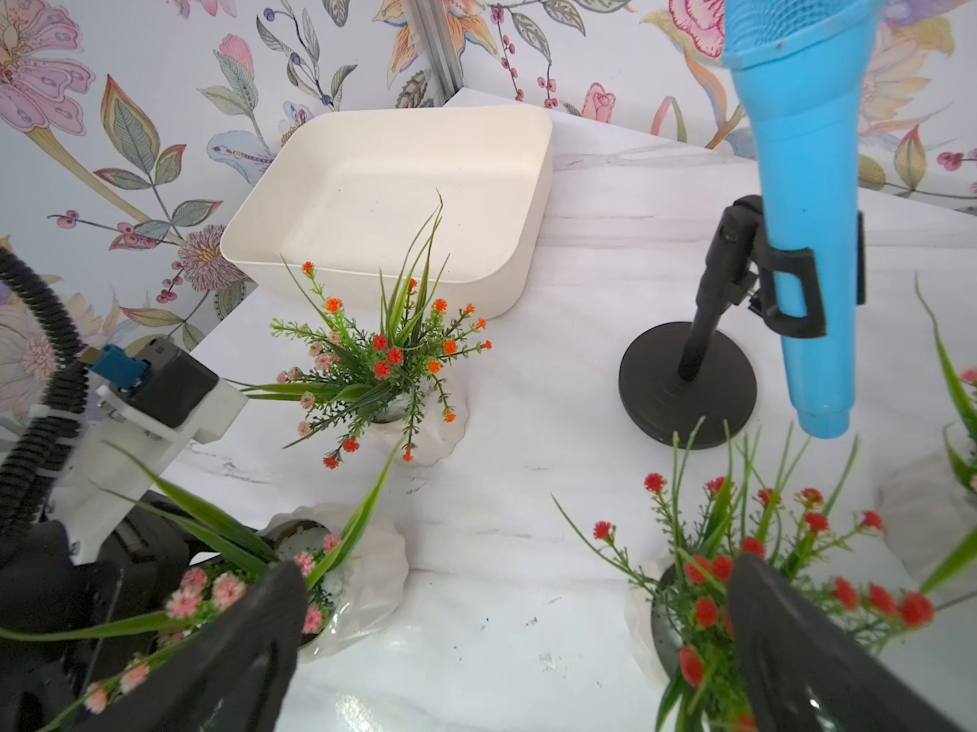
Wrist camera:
If you compare how far the black stand at pixel <686, 390> and the blue microphone at pixel <795, 207> are from the gripper's fingertips, which one is farther?
the black stand
Hey, if someone wanted to slide the orange-flowered pot at pixel <391, 377> so it lines up with the gripper, would they push it right or left in the photo?
right
Suppose the blue microphone at pixel <795, 207> doesn't move. Would the orange-flowered pot at pixel <391, 377> have to travel farther from the camera or closer to the camera to reach it?
closer
With respect to the image's vertical axis, is the orange-flowered pot at pixel <391, 377> displaced down or up from the blue microphone at pixel <795, 207>?
down
